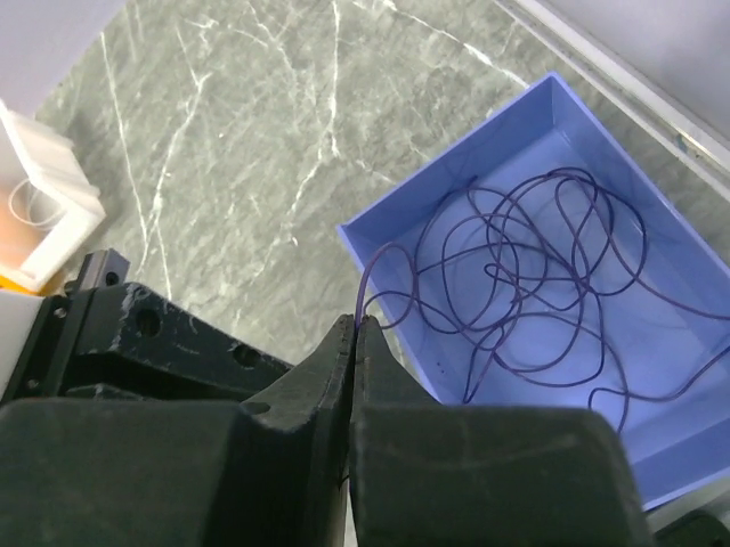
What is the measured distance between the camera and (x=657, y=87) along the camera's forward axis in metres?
0.33

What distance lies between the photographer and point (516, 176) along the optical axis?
334 mm

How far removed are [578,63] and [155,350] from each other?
0.36m

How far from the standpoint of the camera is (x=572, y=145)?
321 mm

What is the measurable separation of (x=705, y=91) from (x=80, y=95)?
0.67m

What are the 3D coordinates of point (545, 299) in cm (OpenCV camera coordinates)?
(12.0, 2.0, 31.3)

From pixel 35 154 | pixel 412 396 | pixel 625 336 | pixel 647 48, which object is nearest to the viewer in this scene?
pixel 412 396

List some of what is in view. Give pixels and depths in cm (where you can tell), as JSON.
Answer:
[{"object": "tray", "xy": [513, 143], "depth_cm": 31.7}, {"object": "purple cable", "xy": [494, 271]}]

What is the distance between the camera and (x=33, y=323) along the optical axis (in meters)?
0.12

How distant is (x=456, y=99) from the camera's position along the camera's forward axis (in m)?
0.37

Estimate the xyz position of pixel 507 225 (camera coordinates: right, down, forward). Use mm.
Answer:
(99, -34, 331)

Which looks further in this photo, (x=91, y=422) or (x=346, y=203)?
(x=346, y=203)

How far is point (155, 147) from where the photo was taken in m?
0.50

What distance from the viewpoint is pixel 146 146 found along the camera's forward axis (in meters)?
0.50

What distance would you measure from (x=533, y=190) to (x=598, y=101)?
0.08 meters

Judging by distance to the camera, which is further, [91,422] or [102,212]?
[102,212]

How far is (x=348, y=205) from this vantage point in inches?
15.37

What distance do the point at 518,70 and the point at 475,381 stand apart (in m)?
0.24
